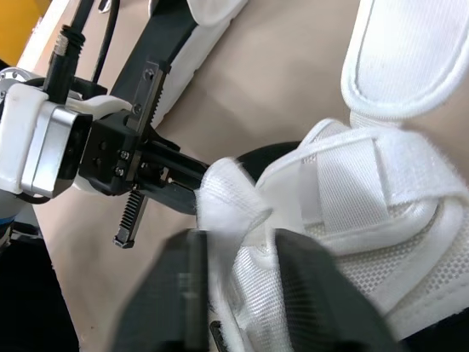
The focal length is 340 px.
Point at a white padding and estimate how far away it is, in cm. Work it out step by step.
Location: (24, 100)
Opposite edges: (1, 189), (29, 87)
Size in the image = √((29 − 1)² + (189 − 87)²) = 106 px
Actual size ≈ 4.6 cm
Depth = focal length × actual size / size in the image = 340 × 4.6 / 106 = 14.8 cm
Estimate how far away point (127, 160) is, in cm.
18.7
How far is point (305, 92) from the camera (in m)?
0.230
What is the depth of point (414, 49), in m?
0.124
